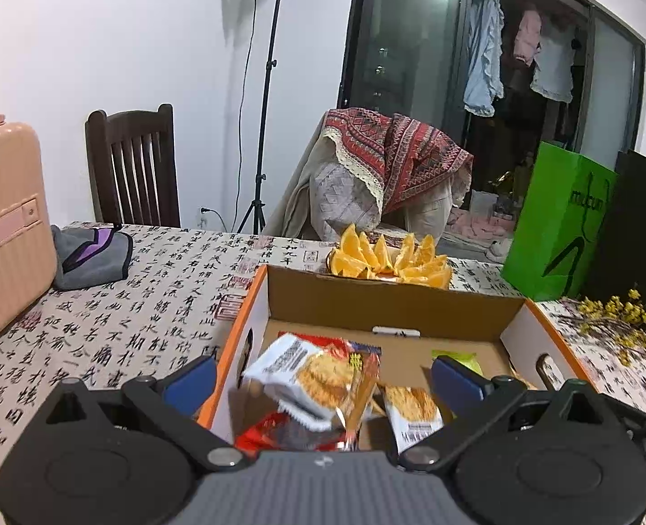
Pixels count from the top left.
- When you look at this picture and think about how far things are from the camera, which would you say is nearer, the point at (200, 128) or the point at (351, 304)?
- The point at (351, 304).
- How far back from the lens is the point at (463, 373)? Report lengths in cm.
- 11.2 centimetres.
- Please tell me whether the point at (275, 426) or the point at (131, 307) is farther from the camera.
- The point at (131, 307).
